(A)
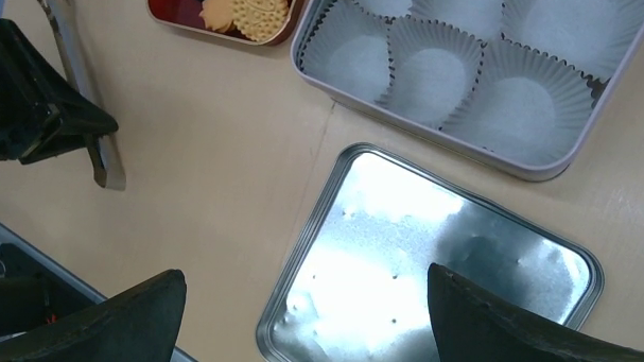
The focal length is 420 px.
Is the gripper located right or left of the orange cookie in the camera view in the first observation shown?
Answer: right
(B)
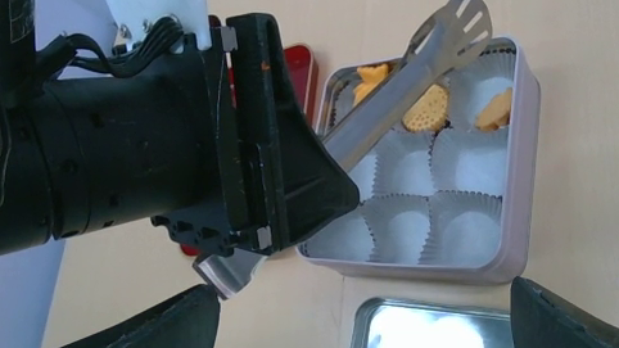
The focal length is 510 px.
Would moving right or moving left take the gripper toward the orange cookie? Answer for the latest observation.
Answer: right
